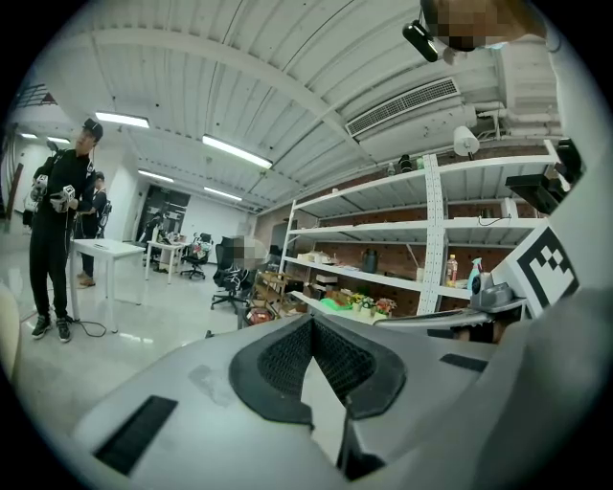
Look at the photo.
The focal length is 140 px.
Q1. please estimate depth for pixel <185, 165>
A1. 291.9 cm.

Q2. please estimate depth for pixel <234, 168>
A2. 310.7 cm.

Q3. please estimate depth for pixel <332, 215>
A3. 240.9 cm.

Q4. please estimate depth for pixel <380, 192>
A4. 135.8 cm.

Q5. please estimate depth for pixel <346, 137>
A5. 159.1 cm.

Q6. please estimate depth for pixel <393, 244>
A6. 157.9 cm.

